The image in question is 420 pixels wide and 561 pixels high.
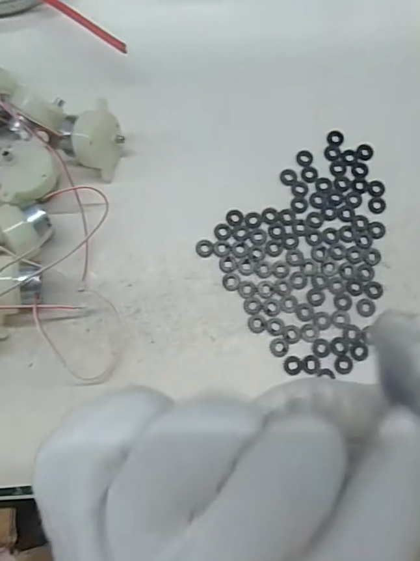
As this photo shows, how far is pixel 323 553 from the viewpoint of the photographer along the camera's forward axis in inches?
4.11

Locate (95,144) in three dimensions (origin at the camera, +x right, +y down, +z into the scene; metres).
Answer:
(-0.065, -0.077, 0.253)

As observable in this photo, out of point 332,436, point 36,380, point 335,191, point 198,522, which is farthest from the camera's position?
point 335,191

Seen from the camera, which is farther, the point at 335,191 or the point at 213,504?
the point at 335,191

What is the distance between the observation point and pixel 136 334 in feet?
0.840

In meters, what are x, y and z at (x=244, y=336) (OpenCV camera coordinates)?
(0.019, 0.032, 0.255)

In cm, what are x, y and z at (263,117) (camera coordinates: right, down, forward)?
(3.4, -10.4, 28.5)

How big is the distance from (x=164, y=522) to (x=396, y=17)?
329mm

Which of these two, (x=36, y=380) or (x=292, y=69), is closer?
(x=36, y=380)

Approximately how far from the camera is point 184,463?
0.347 ft

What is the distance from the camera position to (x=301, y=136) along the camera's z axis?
282 millimetres

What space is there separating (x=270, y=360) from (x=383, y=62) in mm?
206

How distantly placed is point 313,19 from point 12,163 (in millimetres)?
213

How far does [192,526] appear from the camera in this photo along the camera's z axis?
102mm

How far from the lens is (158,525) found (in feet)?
0.335

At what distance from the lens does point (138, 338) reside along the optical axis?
255 millimetres

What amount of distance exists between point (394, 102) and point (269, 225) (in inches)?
4.56

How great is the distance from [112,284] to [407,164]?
0.195 metres

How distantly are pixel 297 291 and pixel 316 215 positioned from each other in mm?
49

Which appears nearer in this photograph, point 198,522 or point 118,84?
point 198,522

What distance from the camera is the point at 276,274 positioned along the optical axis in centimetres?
26.4

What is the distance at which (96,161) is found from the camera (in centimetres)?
26.0

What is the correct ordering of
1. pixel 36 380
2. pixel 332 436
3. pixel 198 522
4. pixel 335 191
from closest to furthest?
pixel 198 522
pixel 332 436
pixel 36 380
pixel 335 191
